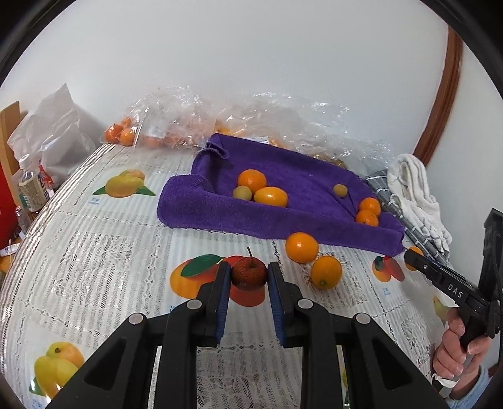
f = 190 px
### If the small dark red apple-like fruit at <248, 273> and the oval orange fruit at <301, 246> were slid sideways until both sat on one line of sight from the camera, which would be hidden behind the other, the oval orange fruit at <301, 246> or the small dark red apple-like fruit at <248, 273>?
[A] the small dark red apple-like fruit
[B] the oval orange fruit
[B] the oval orange fruit

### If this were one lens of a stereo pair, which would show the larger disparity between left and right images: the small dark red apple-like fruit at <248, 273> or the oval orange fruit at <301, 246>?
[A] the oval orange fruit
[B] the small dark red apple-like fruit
[B] the small dark red apple-like fruit

